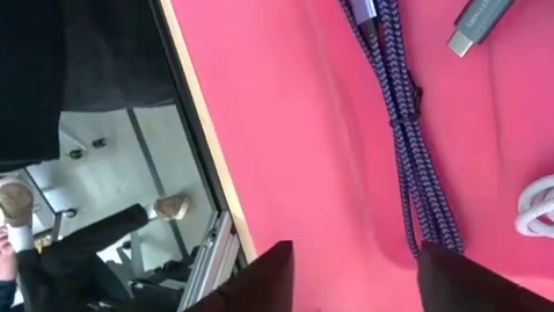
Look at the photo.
Looking through the wrist camera, the vertical separation between the gripper's forward line and the pink bin at 546,106 is 4 cm up.
To be in line with the pink bin at 546,106, the fingertips should slide 7 cm to the right.
Along where the gripper points, the separation between its tips and the pink bin at 546,106 is 4 cm.
